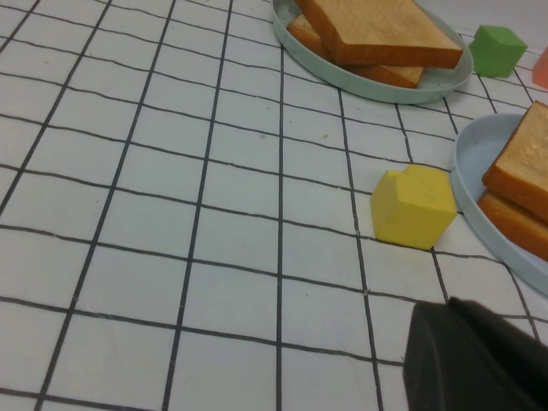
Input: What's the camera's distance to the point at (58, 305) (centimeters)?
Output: 22.4 centimeters
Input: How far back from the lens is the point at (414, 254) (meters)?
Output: 0.307 meters
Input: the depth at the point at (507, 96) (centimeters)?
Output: 48.4 centimeters
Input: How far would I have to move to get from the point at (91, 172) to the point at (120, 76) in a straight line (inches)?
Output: 3.8 inches
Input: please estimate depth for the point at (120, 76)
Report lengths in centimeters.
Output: 35.1 centimeters
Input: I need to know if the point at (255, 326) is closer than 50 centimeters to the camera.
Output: yes
